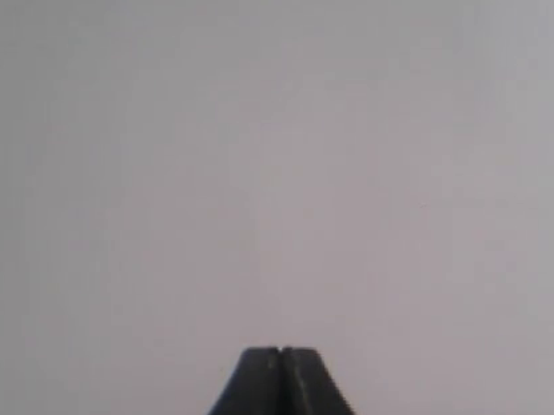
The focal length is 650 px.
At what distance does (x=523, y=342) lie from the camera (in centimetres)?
66.1

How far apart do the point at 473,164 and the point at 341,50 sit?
172 millimetres

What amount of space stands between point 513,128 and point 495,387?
0.26 meters

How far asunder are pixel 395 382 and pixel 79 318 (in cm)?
32.5

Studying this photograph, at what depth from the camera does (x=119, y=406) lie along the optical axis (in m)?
0.66

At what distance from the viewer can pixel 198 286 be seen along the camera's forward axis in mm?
658

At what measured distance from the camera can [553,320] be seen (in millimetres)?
659

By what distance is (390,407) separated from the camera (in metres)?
0.67

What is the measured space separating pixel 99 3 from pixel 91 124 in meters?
0.12

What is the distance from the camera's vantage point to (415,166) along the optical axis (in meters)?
0.65

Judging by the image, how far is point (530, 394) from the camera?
26.06 inches

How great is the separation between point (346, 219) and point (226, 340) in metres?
0.17

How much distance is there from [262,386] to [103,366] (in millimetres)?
602

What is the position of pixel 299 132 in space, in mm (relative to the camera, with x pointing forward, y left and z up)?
(650, -22, 74)

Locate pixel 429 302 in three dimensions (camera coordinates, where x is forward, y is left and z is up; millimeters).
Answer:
(661, -154, -96)

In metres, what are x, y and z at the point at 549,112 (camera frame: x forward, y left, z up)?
(0.645, -0.265, 0.092)

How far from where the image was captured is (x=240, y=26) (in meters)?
0.64

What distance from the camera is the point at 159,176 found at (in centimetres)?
65.3
